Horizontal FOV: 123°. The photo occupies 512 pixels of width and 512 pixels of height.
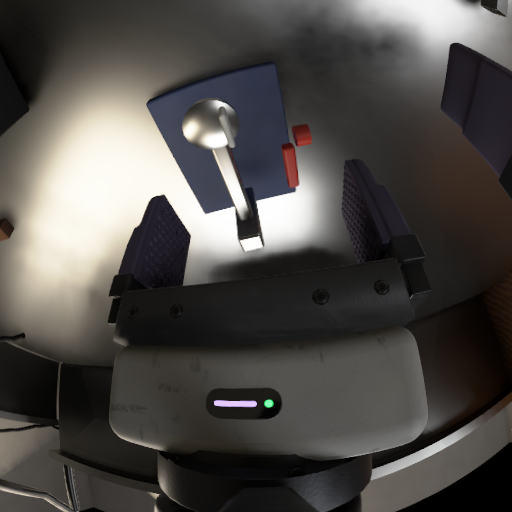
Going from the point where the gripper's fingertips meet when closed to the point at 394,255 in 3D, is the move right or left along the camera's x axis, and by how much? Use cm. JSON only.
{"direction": "right", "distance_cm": 4.6}

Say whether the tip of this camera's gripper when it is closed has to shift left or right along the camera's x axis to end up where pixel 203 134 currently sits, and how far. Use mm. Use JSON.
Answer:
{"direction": "left", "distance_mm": 26}

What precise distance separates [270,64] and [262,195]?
0.381 ft

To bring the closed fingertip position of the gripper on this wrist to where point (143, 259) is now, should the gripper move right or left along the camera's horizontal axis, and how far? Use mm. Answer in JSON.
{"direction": "left", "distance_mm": 50}

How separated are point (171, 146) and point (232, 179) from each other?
0.066 metres

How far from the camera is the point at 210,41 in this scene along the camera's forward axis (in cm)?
10.5

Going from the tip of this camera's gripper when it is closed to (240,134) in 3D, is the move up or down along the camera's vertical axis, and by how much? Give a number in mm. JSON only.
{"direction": "up", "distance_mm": 58}

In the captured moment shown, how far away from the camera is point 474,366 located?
74.2 cm

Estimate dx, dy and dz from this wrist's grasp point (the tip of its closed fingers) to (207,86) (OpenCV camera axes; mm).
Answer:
(-32, -79, -4)

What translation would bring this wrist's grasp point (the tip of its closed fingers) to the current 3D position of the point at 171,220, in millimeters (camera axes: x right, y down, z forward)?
(-48, 11, -2)

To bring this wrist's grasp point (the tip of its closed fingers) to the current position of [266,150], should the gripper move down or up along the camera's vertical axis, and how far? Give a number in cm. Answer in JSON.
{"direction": "up", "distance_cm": 5.2}

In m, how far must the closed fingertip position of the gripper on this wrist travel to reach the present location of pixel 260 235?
0.032

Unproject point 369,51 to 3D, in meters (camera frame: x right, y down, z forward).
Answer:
(0.081, -0.146, 0.112)

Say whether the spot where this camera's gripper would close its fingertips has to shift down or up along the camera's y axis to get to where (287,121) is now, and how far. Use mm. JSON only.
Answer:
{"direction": "up", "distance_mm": 73}

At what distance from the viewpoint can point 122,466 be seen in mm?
725

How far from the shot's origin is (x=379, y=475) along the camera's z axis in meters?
0.545

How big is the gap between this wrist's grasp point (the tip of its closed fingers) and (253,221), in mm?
34

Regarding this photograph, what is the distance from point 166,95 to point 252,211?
102 mm

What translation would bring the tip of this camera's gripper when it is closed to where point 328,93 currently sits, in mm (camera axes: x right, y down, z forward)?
(53, -91, 15)

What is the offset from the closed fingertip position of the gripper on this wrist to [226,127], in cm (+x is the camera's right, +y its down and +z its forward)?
(-1.3, -2.5, -3.6)
